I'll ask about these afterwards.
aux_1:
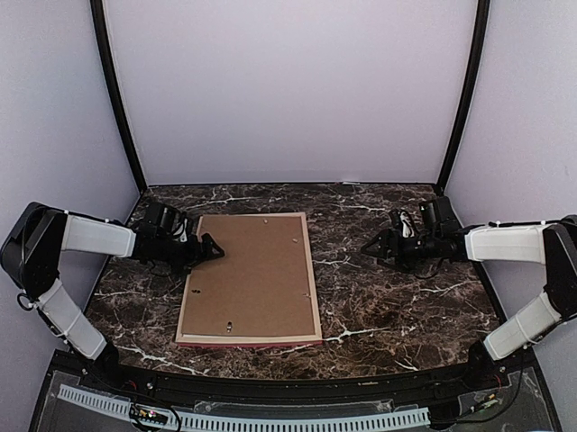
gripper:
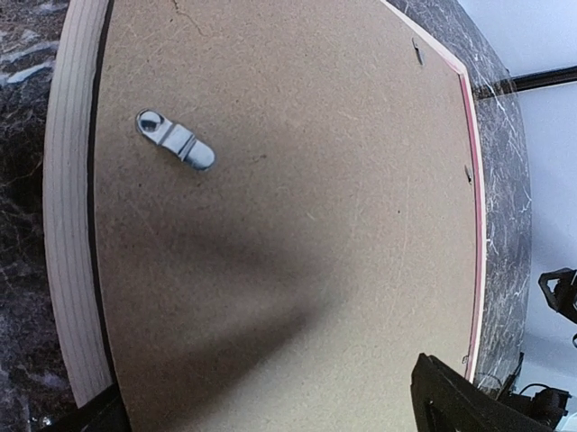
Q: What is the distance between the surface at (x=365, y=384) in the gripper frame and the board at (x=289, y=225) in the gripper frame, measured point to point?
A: 10.4 cm
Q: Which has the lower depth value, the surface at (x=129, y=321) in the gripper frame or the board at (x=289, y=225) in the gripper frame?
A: the surface at (x=129, y=321) in the gripper frame
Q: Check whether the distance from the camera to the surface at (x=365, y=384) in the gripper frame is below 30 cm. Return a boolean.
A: true
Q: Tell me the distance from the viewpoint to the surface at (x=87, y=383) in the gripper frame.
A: 7.6 cm
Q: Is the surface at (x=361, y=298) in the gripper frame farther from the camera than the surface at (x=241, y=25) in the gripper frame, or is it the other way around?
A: the surface at (x=361, y=298) in the gripper frame
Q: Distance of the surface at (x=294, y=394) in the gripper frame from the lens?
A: 11.9 cm
